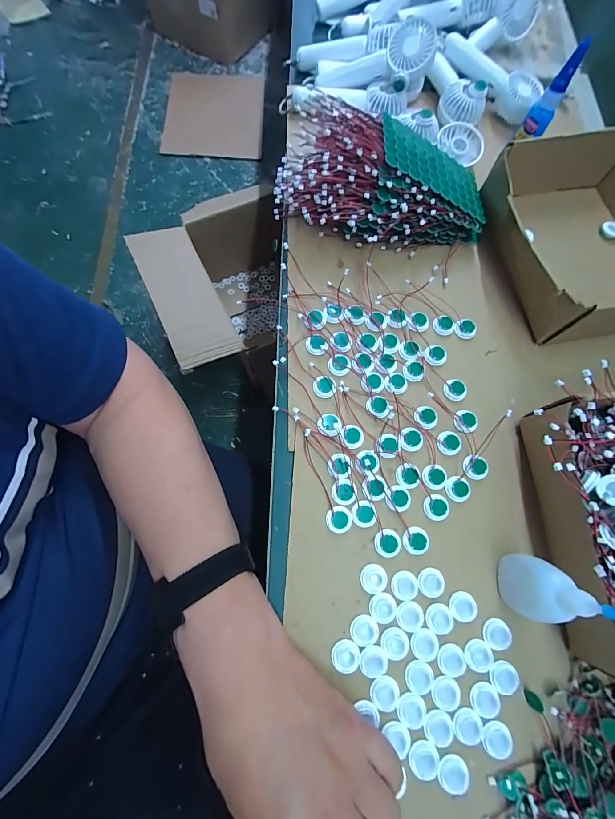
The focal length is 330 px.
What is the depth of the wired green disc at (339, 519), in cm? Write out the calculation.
Edge pixels: (339, 505), (339, 534)
Physical size: about 2.6 cm
Apparent size = 534 - 505 = 29 px
Distance = focal length * physical size / apparent size = 330 * 2.6 / 29 = 29.6 cm
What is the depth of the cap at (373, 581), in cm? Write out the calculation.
Edge pixels: (373, 563), (373, 595)
Physical size: about 2.7 cm
Apparent size = 595 - 563 = 32 px
Distance = focal length * physical size / apparent size = 330 * 2.7 / 32 = 27.8 cm
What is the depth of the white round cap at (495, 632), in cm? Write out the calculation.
Edge pixels: (496, 618), (497, 651)
Physical size: about 2.8 cm
Apparent size = sqrt((497 - 496)^2 + (651 - 618)^2) = 33 px
Distance = focal length * physical size / apparent size = 330 * 2.8 / 33 = 28.0 cm
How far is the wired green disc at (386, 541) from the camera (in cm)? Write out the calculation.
Edge pixels: (387, 528), (387, 558)
Physical size: about 2.6 cm
Apparent size = 558 - 528 = 30 px
Distance = focal length * physical size / apparent size = 330 * 2.6 / 30 = 28.6 cm
